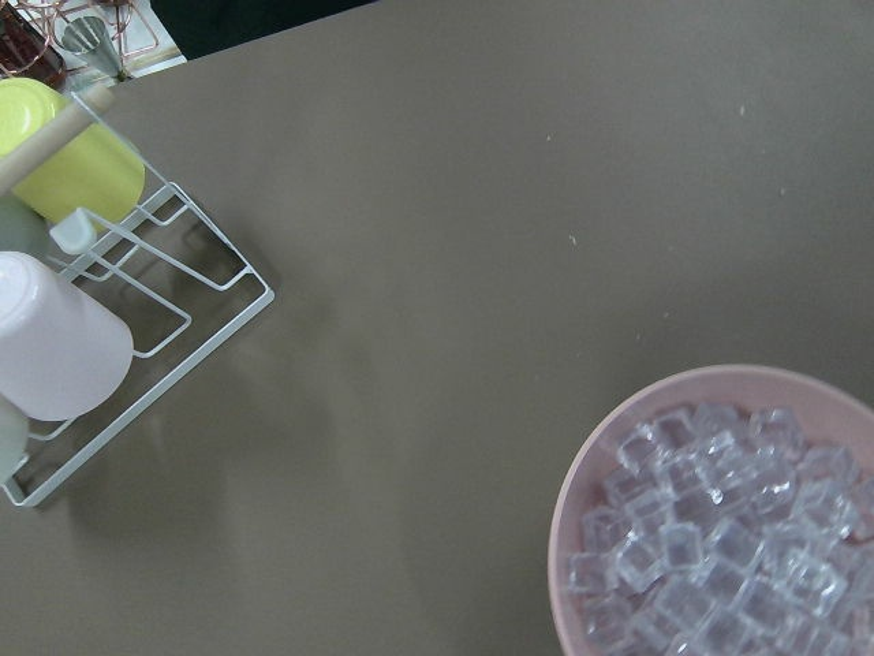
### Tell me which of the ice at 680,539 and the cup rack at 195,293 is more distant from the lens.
That would be the cup rack.

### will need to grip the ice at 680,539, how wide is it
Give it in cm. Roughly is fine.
My estimate is 2 cm.

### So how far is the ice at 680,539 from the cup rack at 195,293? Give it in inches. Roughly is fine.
I'd say 15 in.

